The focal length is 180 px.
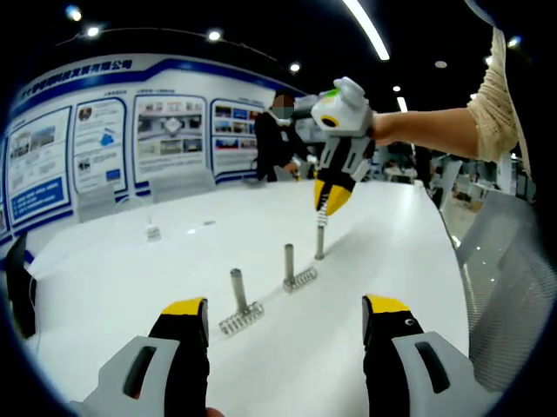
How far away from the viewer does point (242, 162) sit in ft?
8.095

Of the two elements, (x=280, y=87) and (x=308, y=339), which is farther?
(x=280, y=87)

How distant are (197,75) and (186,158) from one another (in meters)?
1.120

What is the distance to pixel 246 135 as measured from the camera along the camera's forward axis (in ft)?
8.000

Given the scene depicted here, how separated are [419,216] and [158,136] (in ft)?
7.397

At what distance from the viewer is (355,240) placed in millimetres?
369

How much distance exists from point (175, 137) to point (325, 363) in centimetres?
224.5

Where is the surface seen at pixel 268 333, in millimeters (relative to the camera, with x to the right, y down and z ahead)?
(-13, 122, 159)

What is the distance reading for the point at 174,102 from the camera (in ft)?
5.162

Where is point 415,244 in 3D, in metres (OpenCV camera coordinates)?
(0.288, 0.068, 0.318)

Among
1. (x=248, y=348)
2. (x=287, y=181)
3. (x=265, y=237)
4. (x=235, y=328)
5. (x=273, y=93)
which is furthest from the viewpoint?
(x=273, y=93)

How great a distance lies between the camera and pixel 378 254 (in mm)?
299

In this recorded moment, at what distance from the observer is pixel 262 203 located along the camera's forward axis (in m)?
0.714

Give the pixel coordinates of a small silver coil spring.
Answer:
(322, 210)

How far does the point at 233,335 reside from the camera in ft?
0.501

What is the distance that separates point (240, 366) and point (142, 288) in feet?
0.636

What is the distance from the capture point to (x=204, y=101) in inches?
72.71

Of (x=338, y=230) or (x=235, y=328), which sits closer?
(x=235, y=328)
